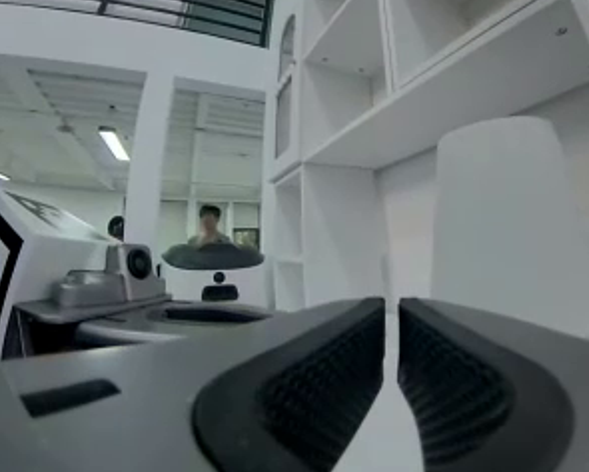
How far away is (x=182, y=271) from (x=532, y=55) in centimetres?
148.5

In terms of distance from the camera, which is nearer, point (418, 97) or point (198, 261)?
point (418, 97)

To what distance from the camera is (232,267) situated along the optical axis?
148.4 cm

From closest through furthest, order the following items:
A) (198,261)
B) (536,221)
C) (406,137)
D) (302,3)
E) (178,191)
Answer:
1. (536,221)
2. (406,137)
3. (302,3)
4. (198,261)
5. (178,191)

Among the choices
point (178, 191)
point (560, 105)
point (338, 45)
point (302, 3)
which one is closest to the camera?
point (560, 105)

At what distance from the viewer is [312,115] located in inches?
30.68

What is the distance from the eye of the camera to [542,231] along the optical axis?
157mm

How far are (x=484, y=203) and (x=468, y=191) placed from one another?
0.016 metres

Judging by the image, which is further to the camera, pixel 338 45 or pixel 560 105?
pixel 338 45

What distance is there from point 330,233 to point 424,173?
0.282m

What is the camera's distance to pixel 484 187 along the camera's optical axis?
182 millimetres

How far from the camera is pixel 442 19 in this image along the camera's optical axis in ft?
1.424

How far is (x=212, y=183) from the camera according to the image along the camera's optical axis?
5.648m

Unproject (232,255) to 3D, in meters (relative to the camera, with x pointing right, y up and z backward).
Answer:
(-0.295, -0.093, -1.520)

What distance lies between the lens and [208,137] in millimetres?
3590

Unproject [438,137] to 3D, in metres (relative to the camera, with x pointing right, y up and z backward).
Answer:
(0.293, 0.198, -0.547)

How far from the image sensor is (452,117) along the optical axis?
44.2 centimetres

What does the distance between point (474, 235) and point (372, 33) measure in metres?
0.663

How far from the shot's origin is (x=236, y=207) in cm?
638.1

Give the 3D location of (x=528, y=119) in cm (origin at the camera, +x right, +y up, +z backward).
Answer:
(17.3, 8.1, -16.8)

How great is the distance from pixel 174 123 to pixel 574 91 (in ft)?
11.544

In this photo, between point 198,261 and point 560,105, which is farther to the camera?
point 198,261

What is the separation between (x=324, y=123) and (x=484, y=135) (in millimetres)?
655
